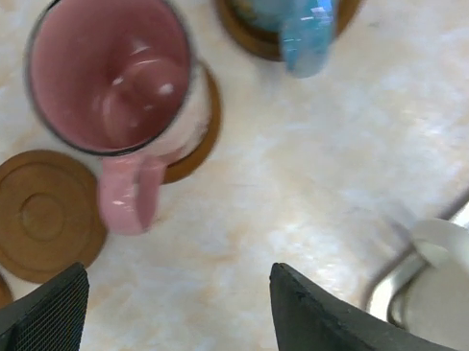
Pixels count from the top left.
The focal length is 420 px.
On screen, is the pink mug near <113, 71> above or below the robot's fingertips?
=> above
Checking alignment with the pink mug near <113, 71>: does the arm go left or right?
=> left
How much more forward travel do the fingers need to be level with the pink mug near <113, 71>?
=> 20.6 cm
